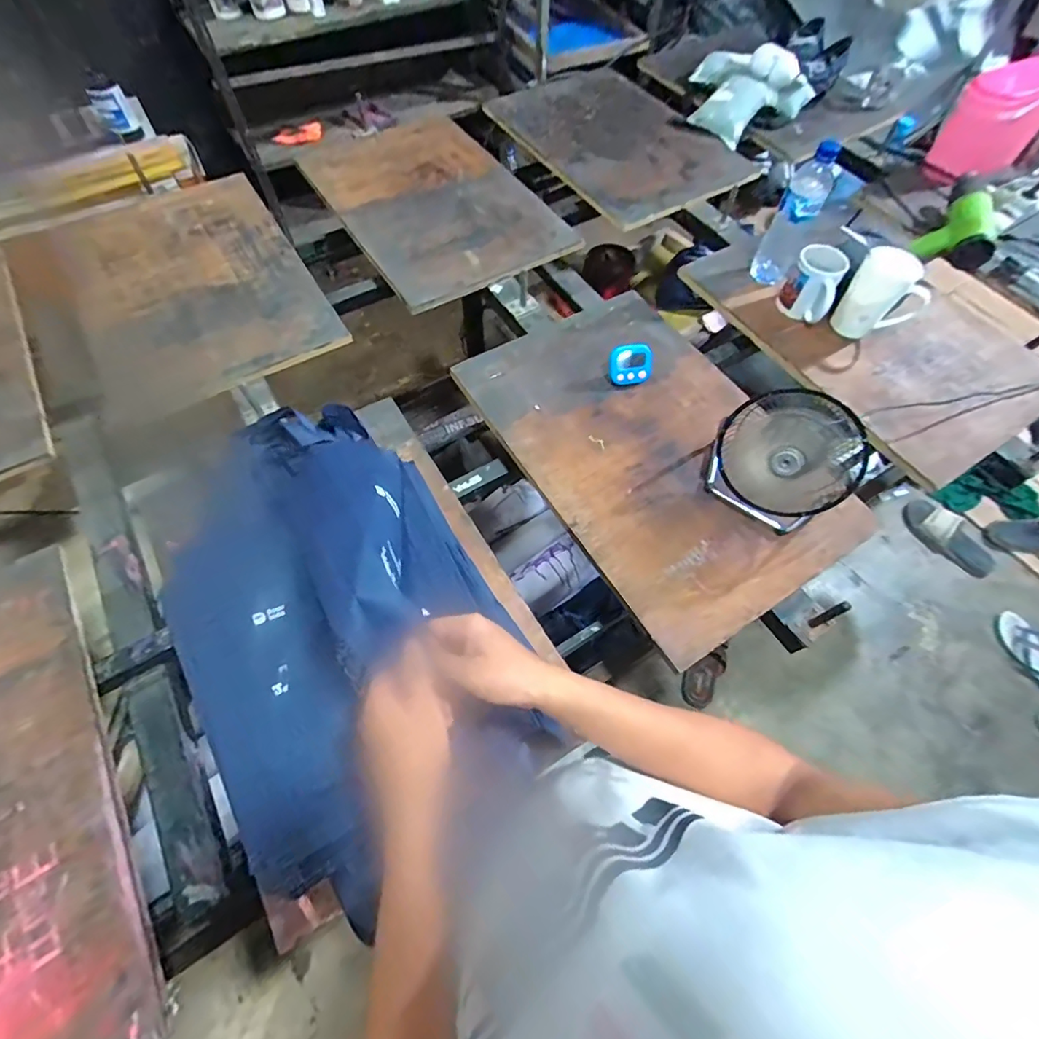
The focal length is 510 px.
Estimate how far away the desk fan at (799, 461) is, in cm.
66.7
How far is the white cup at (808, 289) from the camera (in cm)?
88.6
